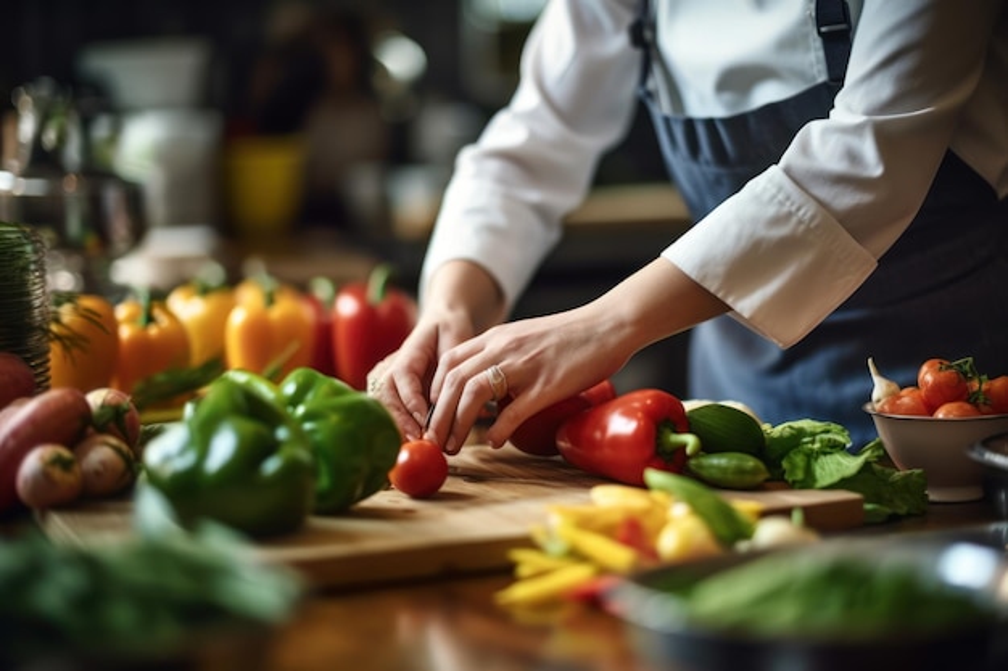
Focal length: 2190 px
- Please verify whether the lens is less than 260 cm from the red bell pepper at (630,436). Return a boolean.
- True
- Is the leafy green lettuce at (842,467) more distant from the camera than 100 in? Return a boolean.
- False
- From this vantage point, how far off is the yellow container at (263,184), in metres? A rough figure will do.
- The yellow container at (263,184) sits about 3.55 m away.
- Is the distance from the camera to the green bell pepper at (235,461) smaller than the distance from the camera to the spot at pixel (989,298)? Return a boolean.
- True
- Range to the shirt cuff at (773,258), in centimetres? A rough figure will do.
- 154 cm.
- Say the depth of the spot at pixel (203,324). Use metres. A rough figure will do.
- It's 2.01 m away.
